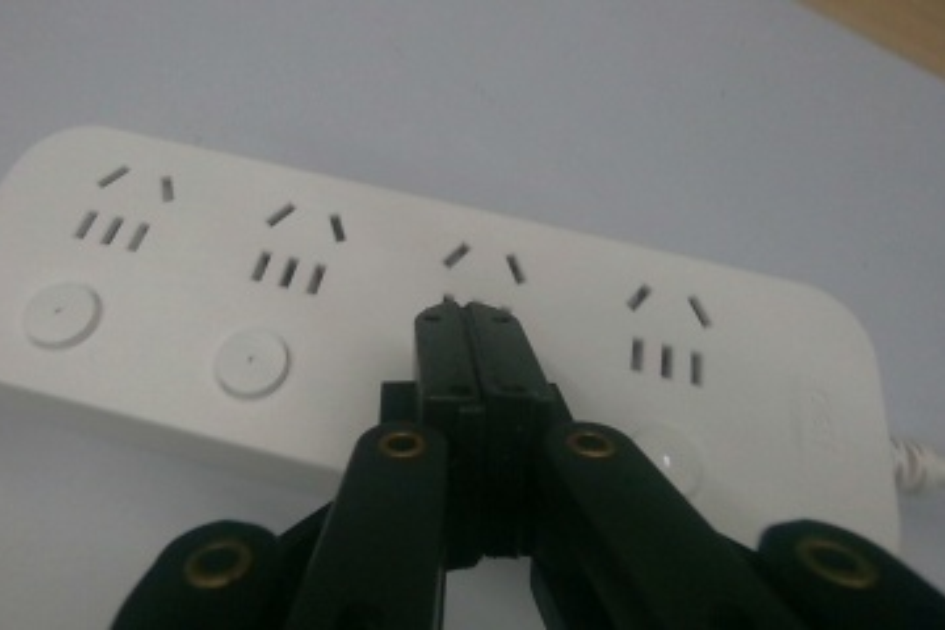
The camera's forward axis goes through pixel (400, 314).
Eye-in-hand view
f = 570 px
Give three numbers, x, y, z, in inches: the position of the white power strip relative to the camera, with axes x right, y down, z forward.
[-1.8, -0.2, 4.9]
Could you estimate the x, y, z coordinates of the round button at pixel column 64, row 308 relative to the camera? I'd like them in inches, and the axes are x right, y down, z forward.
[-2.8, 0.0, 4.7]
